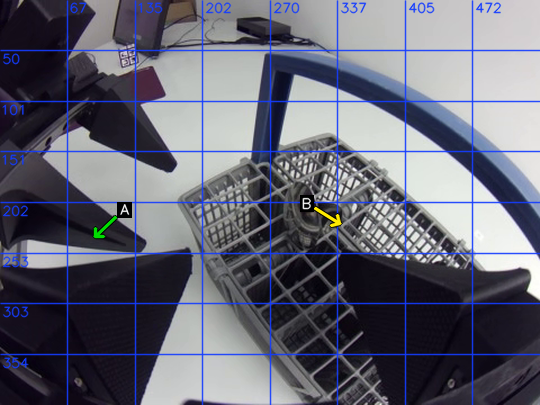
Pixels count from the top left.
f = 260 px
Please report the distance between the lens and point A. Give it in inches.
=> 4.1 inches
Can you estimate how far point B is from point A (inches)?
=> 5.5 inches
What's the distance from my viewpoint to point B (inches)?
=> 6.2 inches
